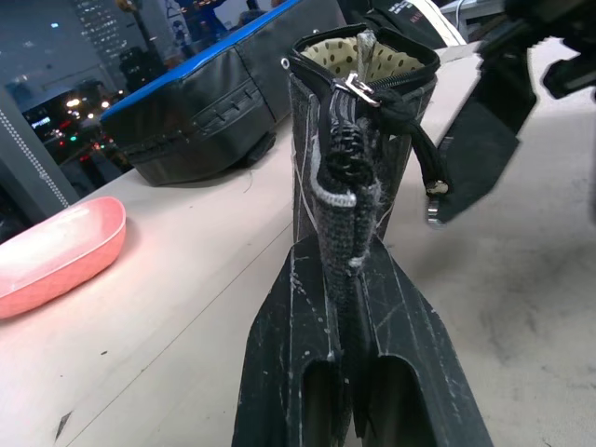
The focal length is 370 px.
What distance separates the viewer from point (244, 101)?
40.0 cm

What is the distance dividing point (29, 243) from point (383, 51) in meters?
0.389

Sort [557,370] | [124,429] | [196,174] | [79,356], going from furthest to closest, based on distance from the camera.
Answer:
1. [196,174]
2. [79,356]
3. [124,429]
4. [557,370]

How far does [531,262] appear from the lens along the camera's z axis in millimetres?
178

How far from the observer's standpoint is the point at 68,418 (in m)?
0.201

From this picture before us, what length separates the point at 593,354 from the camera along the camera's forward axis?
13.3cm

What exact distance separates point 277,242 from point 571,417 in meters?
0.199

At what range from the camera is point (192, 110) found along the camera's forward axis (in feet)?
1.223

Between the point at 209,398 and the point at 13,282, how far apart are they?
270 mm

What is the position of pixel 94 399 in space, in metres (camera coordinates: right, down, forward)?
(-0.115, 0.101, 0.207)

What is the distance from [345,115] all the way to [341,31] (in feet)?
0.290

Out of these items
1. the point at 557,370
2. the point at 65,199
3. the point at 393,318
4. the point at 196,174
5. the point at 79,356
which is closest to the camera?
the point at 393,318

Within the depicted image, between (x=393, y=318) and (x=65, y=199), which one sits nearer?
(x=393, y=318)

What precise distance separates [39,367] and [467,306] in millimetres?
276

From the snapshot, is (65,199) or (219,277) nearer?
(219,277)

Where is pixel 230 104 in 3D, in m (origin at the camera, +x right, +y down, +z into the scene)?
(-0.070, -0.124, 0.388)

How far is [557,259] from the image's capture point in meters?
0.173

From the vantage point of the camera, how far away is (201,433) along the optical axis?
0.536ft

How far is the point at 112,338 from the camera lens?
25.1 cm

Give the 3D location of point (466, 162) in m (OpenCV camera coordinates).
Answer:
(0.062, -0.022, 0.134)

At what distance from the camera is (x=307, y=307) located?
0.063 metres

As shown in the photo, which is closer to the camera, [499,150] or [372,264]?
[372,264]

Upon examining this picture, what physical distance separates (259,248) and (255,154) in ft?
0.542
